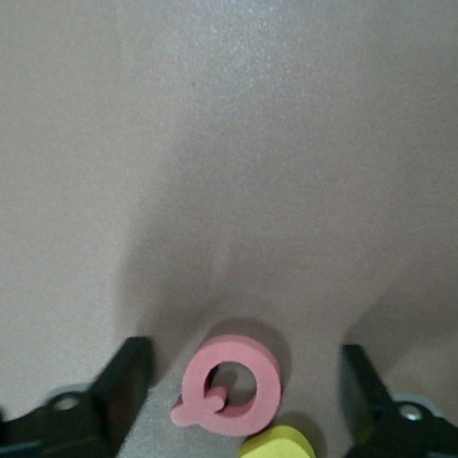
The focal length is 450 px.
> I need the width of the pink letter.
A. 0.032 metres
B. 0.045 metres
A
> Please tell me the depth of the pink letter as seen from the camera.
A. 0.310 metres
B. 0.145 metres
B
